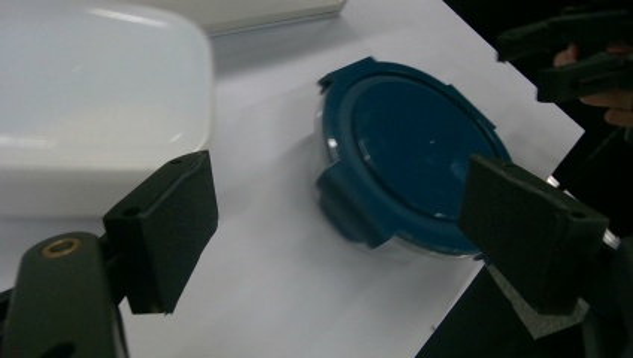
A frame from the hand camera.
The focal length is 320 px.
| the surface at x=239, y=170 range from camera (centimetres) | 22.8 |
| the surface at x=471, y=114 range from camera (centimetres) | 24.0 |
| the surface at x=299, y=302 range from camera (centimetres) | 19.8 |
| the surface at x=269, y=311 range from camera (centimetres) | 18.9 |
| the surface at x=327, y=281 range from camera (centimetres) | 21.1 |
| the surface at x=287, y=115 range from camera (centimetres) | 27.0 |
